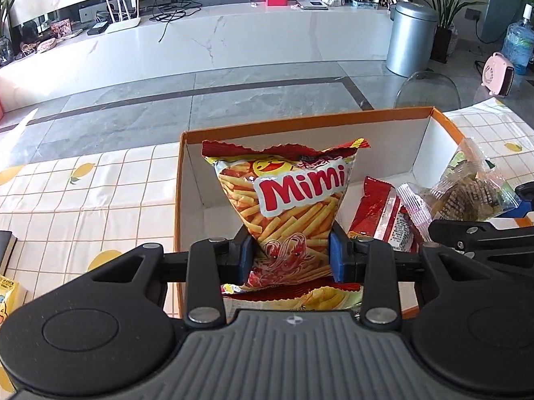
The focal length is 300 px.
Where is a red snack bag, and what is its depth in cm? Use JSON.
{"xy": [284, 191], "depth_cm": 12.3}
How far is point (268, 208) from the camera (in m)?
0.122
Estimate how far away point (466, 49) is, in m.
2.037
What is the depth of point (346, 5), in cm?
156.0
